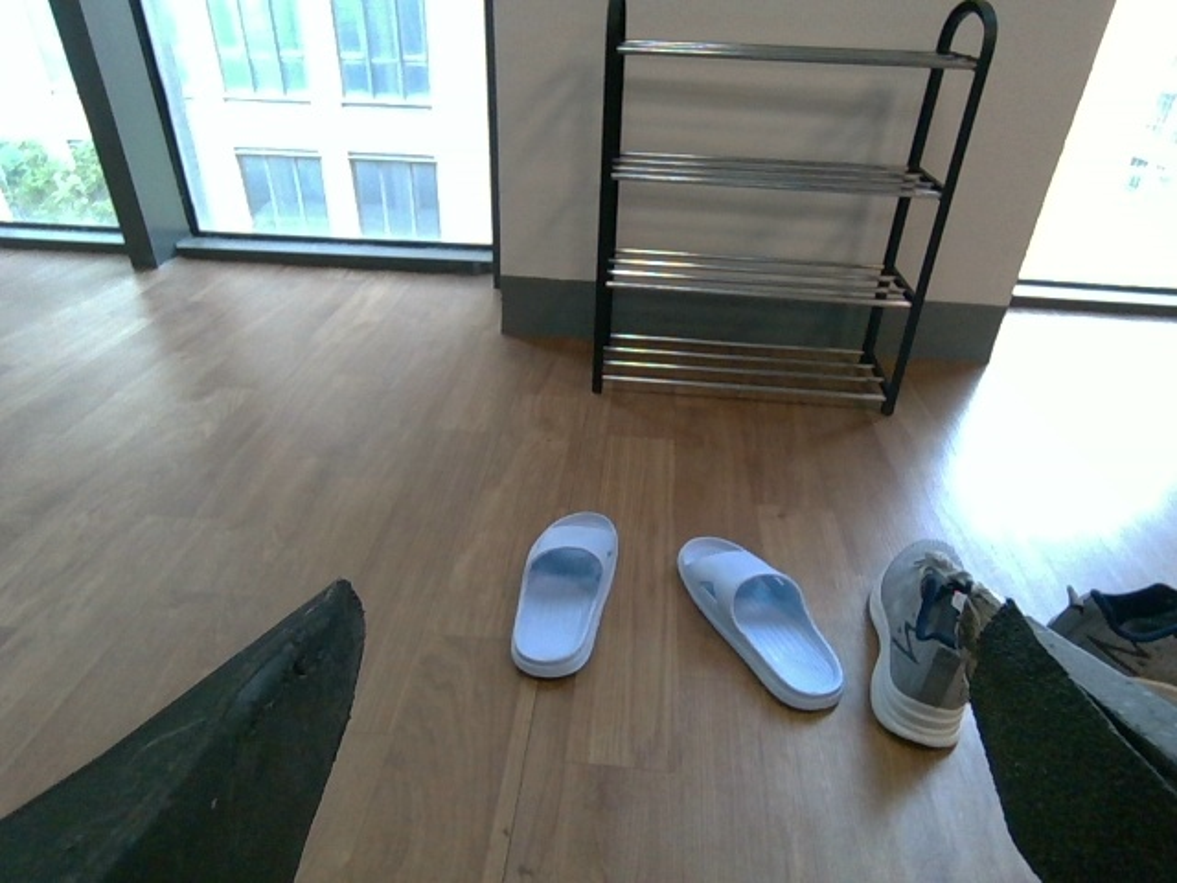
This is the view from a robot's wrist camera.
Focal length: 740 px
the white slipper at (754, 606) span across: 3.6 inches
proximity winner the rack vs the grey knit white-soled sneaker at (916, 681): the grey knit white-soled sneaker
